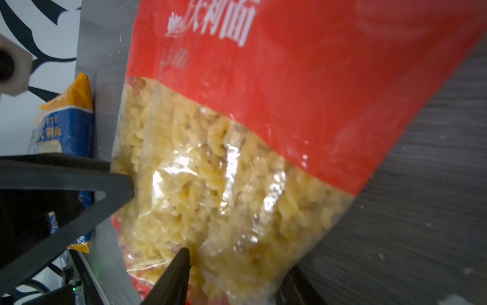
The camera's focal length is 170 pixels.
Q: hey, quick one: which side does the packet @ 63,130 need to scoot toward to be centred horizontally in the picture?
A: Right
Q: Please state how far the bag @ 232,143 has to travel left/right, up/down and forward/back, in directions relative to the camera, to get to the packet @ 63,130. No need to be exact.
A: Left by 269 millimeters; up by 31 millimeters; forward by 203 millimeters
